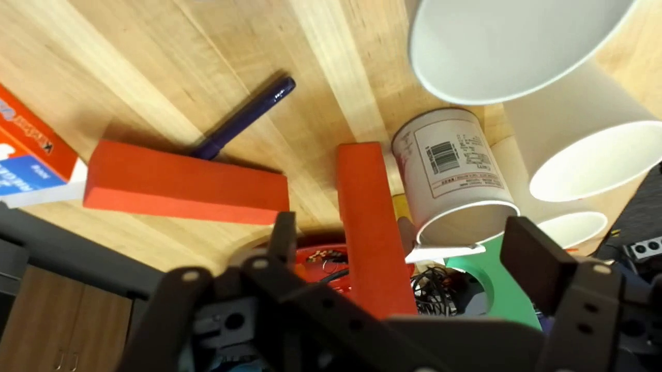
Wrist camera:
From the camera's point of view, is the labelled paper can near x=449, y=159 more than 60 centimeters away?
No.

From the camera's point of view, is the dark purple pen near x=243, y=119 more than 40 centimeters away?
No.

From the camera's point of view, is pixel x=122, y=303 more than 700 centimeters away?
No.

